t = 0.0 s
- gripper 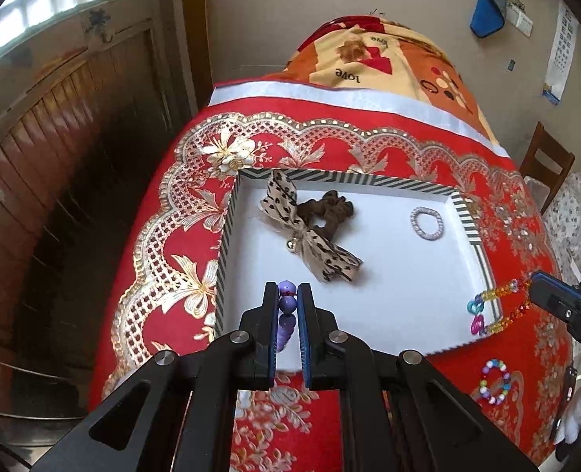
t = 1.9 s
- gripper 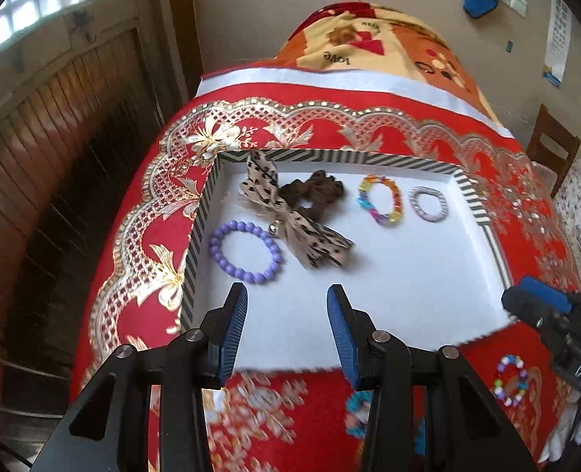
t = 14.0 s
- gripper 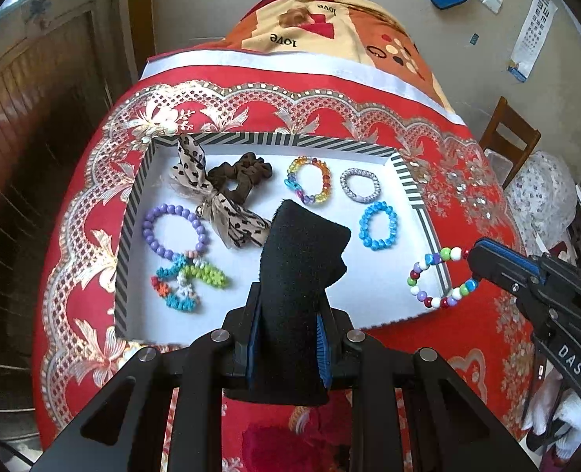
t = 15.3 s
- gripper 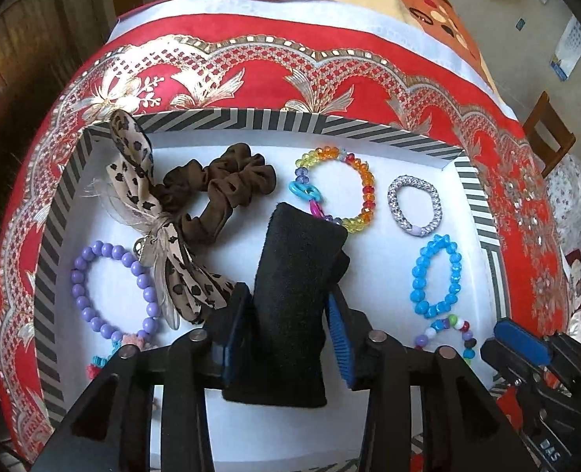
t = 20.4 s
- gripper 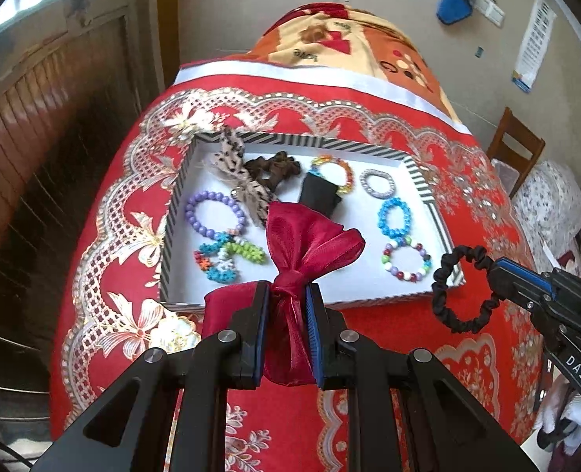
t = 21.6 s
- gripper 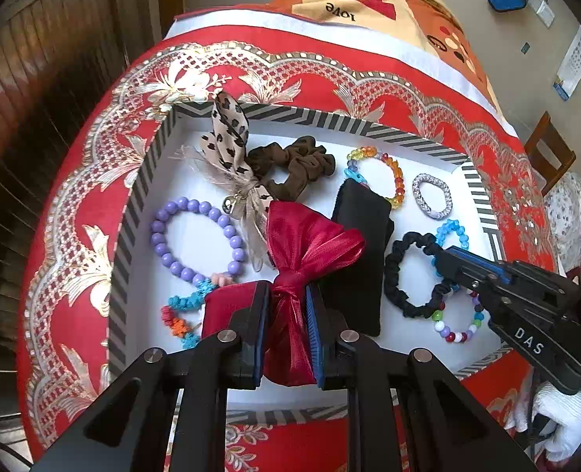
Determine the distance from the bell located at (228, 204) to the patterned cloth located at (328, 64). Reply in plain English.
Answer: Roughly 9.0 inches.
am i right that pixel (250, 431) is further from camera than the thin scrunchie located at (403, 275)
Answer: no
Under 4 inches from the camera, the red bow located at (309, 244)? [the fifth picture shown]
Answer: no
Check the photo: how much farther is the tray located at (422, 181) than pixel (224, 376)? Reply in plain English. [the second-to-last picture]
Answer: Approximately 9.8 inches.
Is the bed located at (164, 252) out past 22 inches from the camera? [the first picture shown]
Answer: no
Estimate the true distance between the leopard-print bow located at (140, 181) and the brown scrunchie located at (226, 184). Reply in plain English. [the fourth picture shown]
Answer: Close to 2.0 inches.
